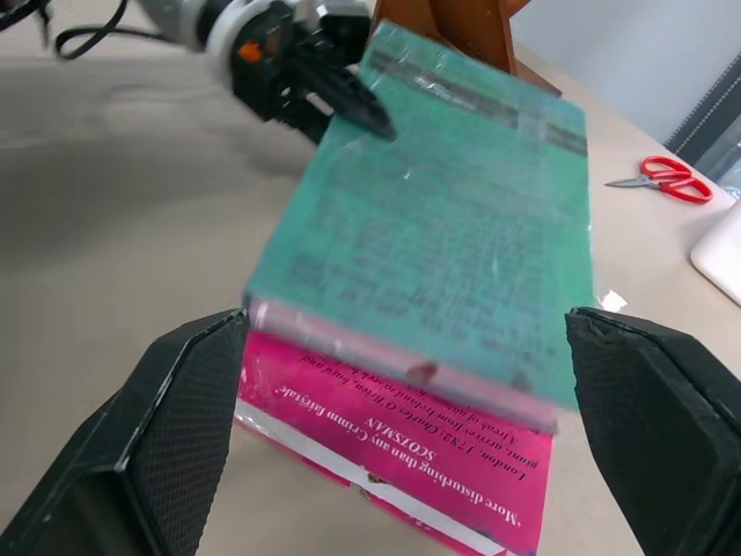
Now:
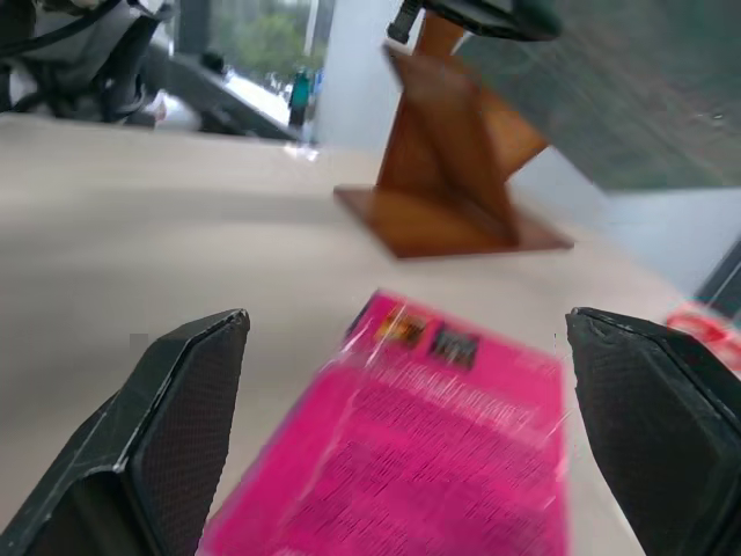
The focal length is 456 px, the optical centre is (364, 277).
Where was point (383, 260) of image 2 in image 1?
hidden
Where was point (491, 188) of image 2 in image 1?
[488, 25]
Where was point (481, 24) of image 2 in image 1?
out of view
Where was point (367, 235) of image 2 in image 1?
hidden
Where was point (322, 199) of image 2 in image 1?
hidden
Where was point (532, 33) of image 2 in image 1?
out of view
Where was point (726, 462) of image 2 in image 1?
on the gripper
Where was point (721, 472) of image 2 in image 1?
on the gripper
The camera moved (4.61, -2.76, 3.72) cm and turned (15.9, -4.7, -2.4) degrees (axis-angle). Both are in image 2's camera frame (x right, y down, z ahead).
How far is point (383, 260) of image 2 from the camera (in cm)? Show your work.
Same point in image 1: hidden, so can't triangulate
Depth by eye ~ 45.5 cm
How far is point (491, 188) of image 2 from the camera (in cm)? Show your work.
Same point in image 1: (488, 25)
Lens distortion: small
With the camera's turn undone = (488, 25) rotated by (-15.9, 4.7, 2.4) degrees = (522, 173)
Disparity in x = 522 - 491 = 31 px
Pixels from centre = 522 - 364 = 158 px
Depth = (focal length * move right - pixels from centre * move ahead) / disparity = (456 * 4.61 - 158 * 3.72) / 31 = (2102.16 - 587.76) / 31 = 1514.4 / 31 = 48.9 cm
